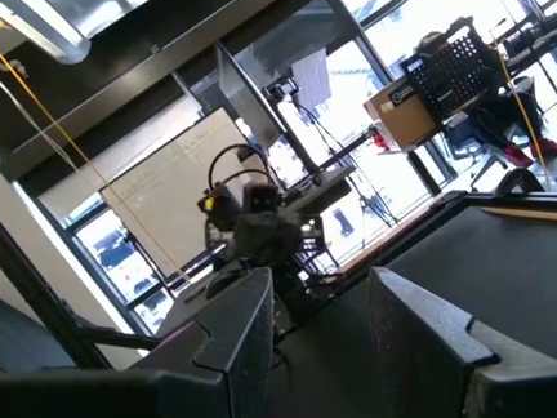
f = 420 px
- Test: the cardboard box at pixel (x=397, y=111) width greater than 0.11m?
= Yes.
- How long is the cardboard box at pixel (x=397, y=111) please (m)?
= 0.38
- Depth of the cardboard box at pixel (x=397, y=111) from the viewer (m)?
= 2.38
